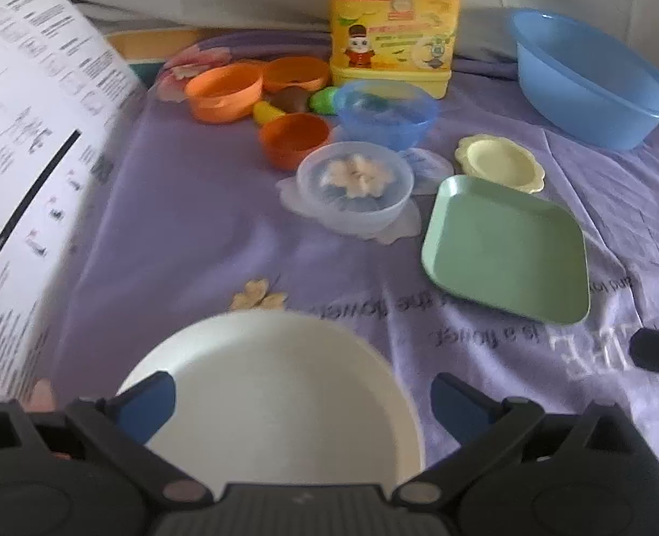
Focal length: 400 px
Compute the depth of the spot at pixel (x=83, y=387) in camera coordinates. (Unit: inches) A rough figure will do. 9 in.
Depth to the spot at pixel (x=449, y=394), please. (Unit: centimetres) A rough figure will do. 12 cm.
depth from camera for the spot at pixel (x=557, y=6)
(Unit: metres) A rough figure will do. 0.45 m.
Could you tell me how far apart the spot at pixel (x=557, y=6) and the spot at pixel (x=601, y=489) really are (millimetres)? 683 mm.
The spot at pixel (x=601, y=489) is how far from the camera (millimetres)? 51 mm.
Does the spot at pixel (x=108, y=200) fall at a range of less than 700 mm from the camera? Yes.
